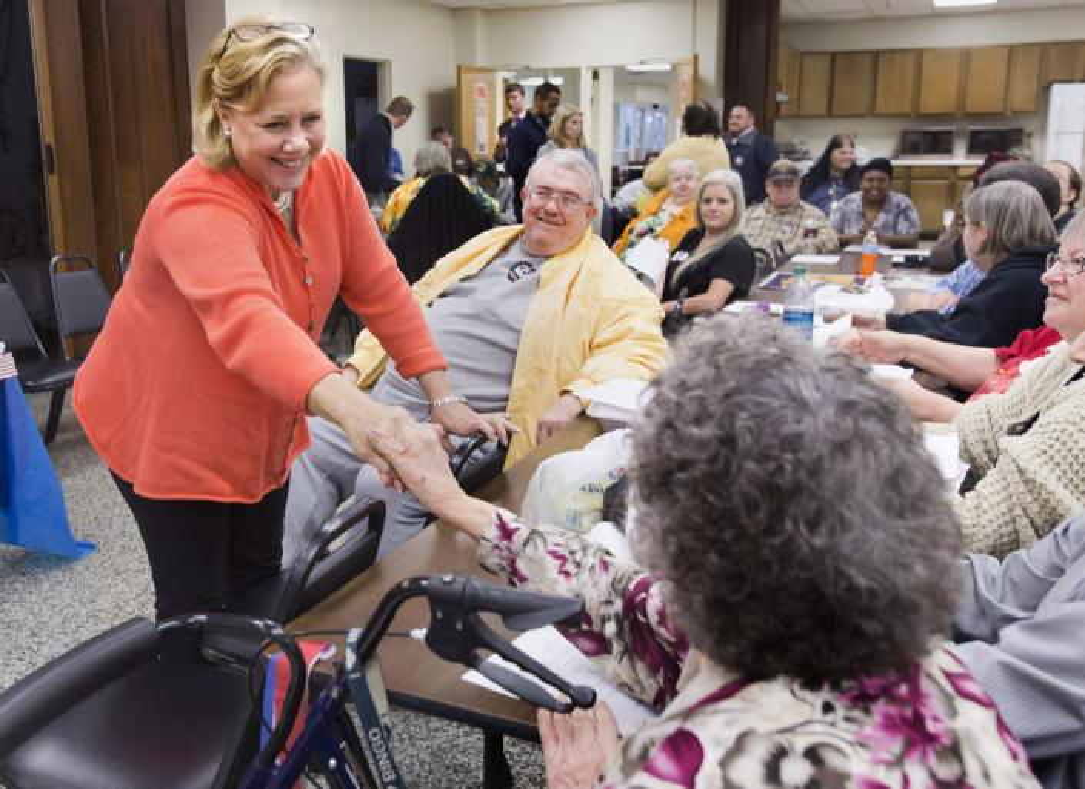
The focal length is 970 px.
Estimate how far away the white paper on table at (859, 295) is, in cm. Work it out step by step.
Edge pixels: (813, 295), (893, 295)
Physical size ≈ 30.7 cm
Apparent size = 893 - 813 = 80 px
Depth = focal length × physical size / apparent size = 970 × 30.7 / 80 = 372.2 cm
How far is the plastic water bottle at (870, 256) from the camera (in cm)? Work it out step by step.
Edge pixels: (871, 229), (866, 278)
Physical size ≈ 23.1 cm
Apparent size = √((871 - 866)² + (278 - 229)²) = 49 px
Depth = focal length × physical size / apparent size = 970 × 23.1 / 49 = 457.3 cm
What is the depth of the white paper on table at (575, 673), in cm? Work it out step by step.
Edge pixels: (489, 658), (653, 712)
Physical size ≈ 20.5 cm
Apparent size = √((653 - 489)² + (712 - 658)²) = 173 px
Depth = focal length × physical size / apparent size = 970 × 20.5 / 173 = 114.9 cm
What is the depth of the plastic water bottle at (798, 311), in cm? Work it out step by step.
Edge pixels: (802, 274), (798, 332)
Physical size ≈ 21.1 cm
Apparent size = √((802 - 798)² + (332 - 274)²) = 58 px
Depth = focal length × physical size / apparent size = 970 × 21.1 / 58 = 352.9 cm
